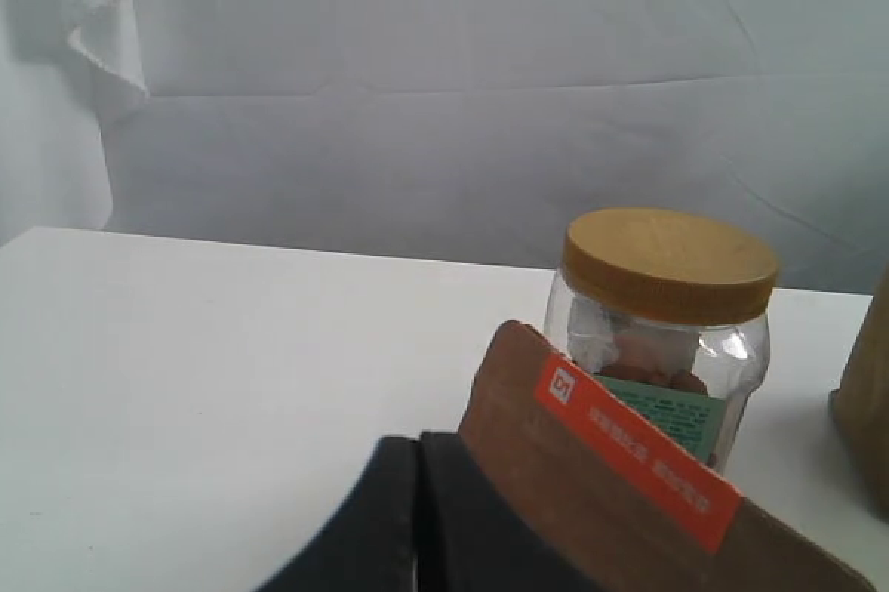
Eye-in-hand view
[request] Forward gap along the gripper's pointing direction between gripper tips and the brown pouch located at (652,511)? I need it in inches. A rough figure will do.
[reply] 4 in
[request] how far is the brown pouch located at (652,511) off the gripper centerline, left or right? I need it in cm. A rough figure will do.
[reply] right 8 cm
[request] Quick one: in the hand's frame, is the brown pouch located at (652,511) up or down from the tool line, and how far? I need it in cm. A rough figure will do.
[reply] down 7 cm
